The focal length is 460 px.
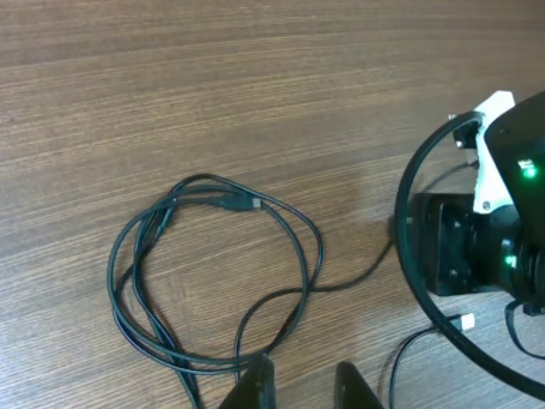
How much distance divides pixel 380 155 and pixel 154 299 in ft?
0.751

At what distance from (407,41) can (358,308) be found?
27.7 cm

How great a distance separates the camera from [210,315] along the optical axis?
0.334 m

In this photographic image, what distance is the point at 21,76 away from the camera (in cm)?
35.6

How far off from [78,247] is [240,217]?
4.59 inches

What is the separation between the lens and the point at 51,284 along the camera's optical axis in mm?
317

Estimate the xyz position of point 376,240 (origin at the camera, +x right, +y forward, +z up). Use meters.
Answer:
(0.090, 0.384, -0.031)

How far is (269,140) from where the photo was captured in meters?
0.389

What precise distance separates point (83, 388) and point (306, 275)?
0.171m

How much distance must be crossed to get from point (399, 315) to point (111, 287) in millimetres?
222

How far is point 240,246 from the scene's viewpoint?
35.5 cm

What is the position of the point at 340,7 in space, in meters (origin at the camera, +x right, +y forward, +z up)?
(0.067, 0.452, 0.194)

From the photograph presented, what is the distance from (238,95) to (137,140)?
0.305 ft

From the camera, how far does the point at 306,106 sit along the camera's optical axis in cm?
40.8

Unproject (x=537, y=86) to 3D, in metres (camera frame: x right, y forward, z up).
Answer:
(0.295, 0.489, 0.131)

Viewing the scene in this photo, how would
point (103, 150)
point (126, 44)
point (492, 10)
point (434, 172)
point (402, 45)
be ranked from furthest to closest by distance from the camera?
point (492, 10)
point (402, 45)
point (434, 172)
point (126, 44)
point (103, 150)

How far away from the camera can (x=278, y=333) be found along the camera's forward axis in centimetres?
34.1

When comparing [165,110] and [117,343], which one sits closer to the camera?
[117,343]

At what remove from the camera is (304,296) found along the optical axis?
350mm

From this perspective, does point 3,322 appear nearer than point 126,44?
Yes

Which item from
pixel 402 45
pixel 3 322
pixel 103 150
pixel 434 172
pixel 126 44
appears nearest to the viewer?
pixel 3 322

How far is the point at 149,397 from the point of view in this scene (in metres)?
0.308

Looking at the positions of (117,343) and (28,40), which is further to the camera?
(28,40)
